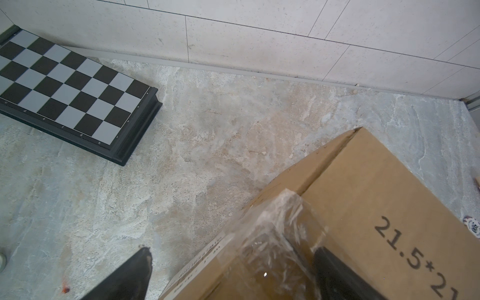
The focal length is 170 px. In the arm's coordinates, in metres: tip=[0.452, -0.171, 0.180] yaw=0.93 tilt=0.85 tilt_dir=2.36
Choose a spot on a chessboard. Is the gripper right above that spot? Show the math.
Chessboard: pixel (64, 94)
Going straight down, the gripper lands at: (211, 240)
Offset right in the picture ≈ -0.229 m
Offset up in the picture ≈ 0.191 m
Picture right, in the arm's axes = (cos(yaw), sin(yaw)) = (cos(0.93), sin(0.93)) = (0.598, 0.802)
Picture up, in the arm's axes = (-sin(yaw), cos(yaw)) = (-0.802, 0.598)
Move = offset right * picture right + offset up * picture up = -0.229 * (0.598, 0.802) + 0.191 * (-0.802, 0.598) = (-0.290, -0.069) m
Target = tip + move = (0.452, -0.171) + (-0.290, -0.069) = (0.162, -0.240) m
Length of the move = sqrt((-0.290)^2 + (-0.069)^2) = 0.298 m
Lined up (within 0.02 m)? 0.298 >= 0.02, so no
